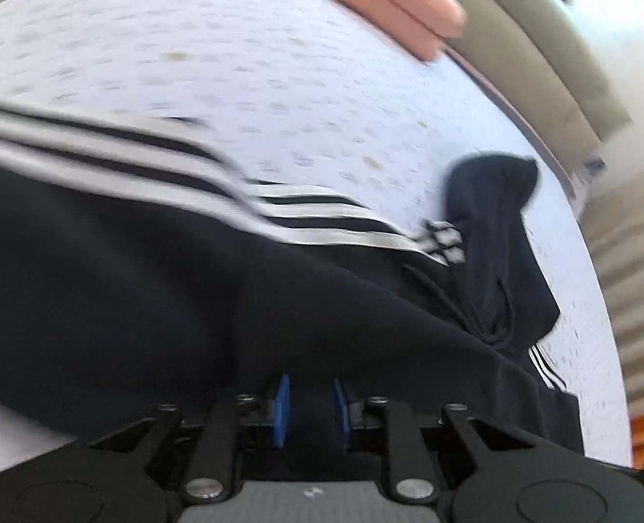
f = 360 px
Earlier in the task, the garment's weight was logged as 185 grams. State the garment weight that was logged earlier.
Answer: The garment's logged weight was 185 grams.
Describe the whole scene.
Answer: A black hooded garment with white stripes lies spread across a pale, patterned surface. A dark gripper with blue-edged fingers reaches in from the bottom of the view. Beyond the garment are a pinkish-orange item, a beige padded piece and some beige folds on the right.
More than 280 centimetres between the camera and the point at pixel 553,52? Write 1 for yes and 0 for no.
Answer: 0
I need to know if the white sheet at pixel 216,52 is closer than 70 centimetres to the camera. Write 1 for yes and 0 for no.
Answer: 1
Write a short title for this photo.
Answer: Gripper Over a Striped Black Garment
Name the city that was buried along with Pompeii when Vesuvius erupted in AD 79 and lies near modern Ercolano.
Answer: The city was Herculaneum.
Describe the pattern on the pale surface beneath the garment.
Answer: The pale surface is covered in small, scattered grey marks with a few yellowish spots.
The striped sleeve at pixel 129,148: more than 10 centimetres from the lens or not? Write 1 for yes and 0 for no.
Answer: 1
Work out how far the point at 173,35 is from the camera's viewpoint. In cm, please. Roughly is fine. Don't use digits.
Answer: Twenty-eight centimetres.
